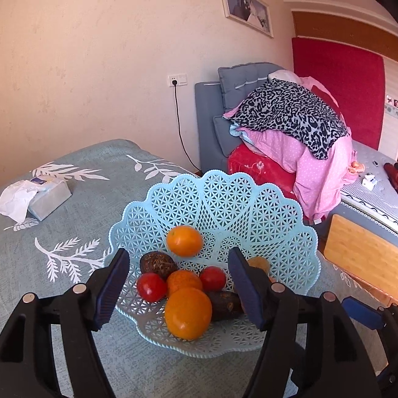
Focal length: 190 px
Estimate how far from the lens the dark fruit seen at (x=158, y=265) is.
1: 0.067 m
2: 0.185 m
3: 0.111 m
4: 0.307 m
Answer: 2
How wide does the hand have to open to take the orange seen at (x=184, y=241)?
1: 0.058 m
2: 0.041 m
Answer: 2
i need the depth for the orange seen at (x=184, y=241)
1: 0.196 m
2: 0.096 m
Answer: 1
what's the real distance the dark fruit seen at (x=158, y=265) to the orange seen at (x=184, y=241)
1: 0.065 m
2: 0.021 m
3: 0.037 m
4: 0.114 m
Answer: 3
